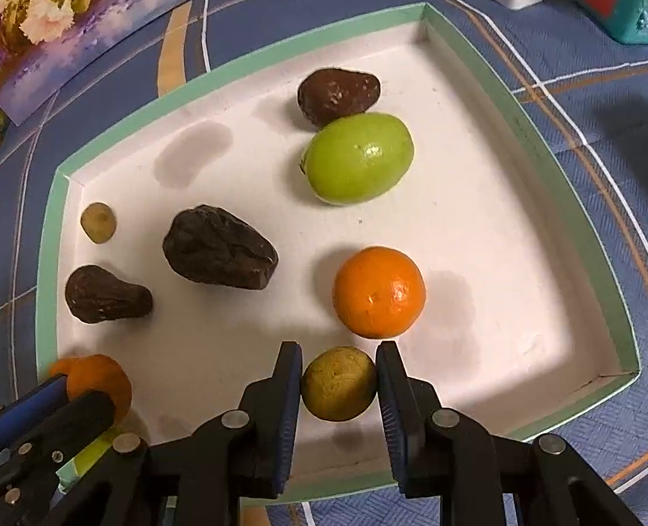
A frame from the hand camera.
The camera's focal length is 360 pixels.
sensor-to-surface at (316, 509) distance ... 13.1 cm
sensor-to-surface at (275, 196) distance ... 18.3 cm
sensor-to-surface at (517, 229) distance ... 14.7 cm
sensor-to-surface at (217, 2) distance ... 28.1 cm
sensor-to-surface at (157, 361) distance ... 17.1 cm
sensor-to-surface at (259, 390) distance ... 9.3 cm
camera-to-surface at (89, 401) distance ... 11.9 cm
